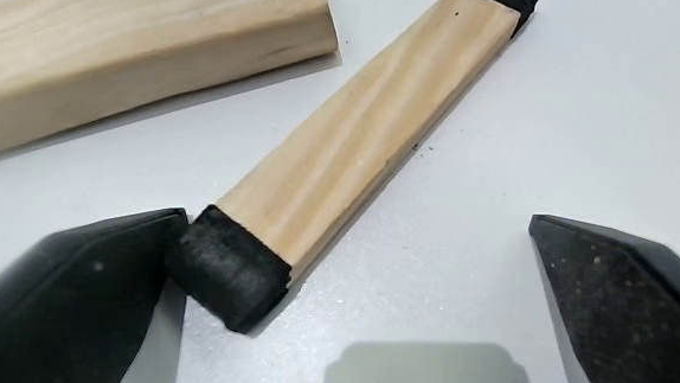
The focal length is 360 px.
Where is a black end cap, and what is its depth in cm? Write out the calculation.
Pixel: (219, 262)
Edges: (185, 234), (271, 308)
Apparent size = sqrt((271 - 185)**2 + (308 - 234)**2) = 113 px
Physical size ~ 2.6 cm
Distance = focal length * physical size / apparent size = 360 * 2.6 / 113 = 8.3 cm
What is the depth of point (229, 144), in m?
0.111
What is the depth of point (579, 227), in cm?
7.9
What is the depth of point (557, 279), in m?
0.080
